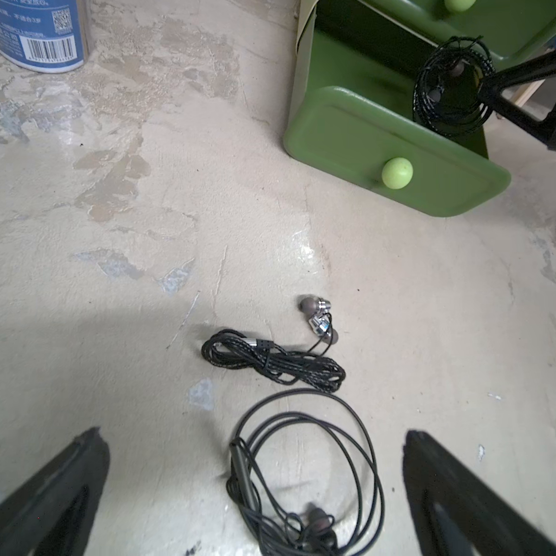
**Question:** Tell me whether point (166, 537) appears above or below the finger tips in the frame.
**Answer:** In the frame, point (166, 537) is below the finger tips.

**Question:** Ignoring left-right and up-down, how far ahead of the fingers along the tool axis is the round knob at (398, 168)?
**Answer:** That'd be 198 millimetres.

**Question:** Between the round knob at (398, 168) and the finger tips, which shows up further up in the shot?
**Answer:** In the shot, the round knob at (398, 168) appears further up.

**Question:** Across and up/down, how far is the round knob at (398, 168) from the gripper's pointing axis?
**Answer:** The sideways and vertical offset from the gripper's axis to the round knob at (398, 168) is 113 millimetres to the right and 43 millimetres up.

